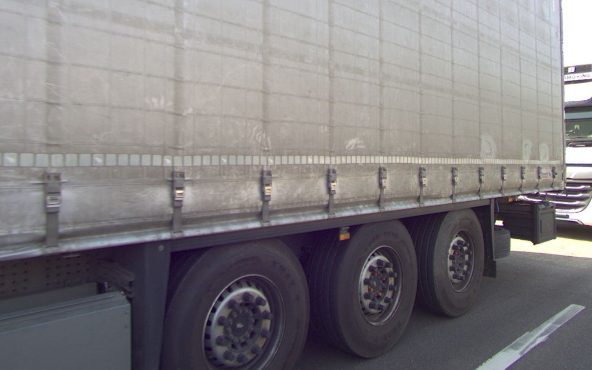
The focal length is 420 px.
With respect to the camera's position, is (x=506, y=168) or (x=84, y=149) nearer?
(x=84, y=149)

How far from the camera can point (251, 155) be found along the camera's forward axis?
2294 millimetres

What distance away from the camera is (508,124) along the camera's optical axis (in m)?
4.72

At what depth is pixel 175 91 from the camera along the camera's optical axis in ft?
6.48

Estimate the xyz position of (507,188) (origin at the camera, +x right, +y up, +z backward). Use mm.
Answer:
(2313, -26, -4793)

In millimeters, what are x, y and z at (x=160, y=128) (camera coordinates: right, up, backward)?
(-637, 252, -1919)

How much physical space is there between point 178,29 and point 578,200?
9272mm

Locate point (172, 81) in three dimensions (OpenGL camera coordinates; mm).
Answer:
(-601, 483, -1989)

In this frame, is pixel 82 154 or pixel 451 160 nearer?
pixel 82 154

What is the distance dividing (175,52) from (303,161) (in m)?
0.96

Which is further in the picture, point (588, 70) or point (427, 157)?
point (588, 70)

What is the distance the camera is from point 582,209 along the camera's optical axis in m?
8.71

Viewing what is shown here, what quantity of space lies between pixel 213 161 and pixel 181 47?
22.5 inches

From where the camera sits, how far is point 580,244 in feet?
26.8

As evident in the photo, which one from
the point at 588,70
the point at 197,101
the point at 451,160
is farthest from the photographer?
the point at 588,70

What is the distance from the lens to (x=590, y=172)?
8.51 metres

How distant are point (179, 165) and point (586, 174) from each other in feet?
29.6

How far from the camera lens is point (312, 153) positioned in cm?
256

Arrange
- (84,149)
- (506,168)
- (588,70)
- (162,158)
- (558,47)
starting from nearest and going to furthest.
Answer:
(84,149), (162,158), (506,168), (558,47), (588,70)

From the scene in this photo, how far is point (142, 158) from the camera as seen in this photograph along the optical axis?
73.5 inches

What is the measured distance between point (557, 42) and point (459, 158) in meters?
3.18

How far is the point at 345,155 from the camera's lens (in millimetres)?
2740

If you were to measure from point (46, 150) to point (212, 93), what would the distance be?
87 centimetres
